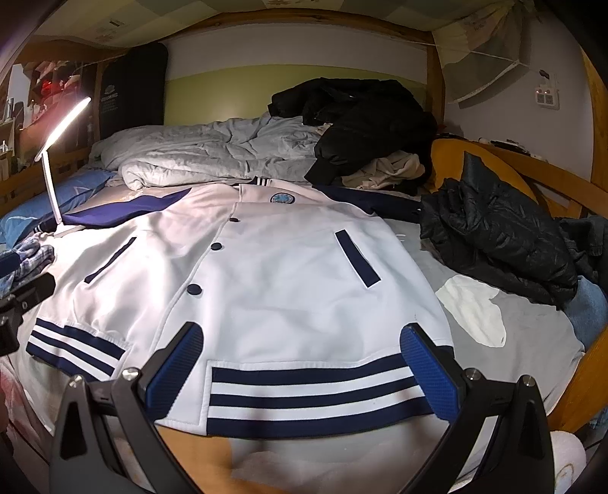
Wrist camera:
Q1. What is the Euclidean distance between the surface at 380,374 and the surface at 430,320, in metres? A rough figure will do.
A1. 0.07 meters

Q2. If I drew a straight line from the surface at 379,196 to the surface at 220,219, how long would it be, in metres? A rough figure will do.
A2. 0.39 meters

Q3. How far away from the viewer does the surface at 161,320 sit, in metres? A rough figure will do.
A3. 0.20 meters

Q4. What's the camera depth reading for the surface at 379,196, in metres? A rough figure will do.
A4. 0.57 meters

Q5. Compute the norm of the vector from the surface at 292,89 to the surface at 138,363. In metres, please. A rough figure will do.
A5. 1.07 meters

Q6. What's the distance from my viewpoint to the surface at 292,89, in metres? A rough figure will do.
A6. 0.82 meters

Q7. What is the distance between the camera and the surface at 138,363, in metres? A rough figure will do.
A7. 0.16 meters

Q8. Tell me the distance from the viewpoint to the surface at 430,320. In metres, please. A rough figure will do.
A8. 0.19 meters

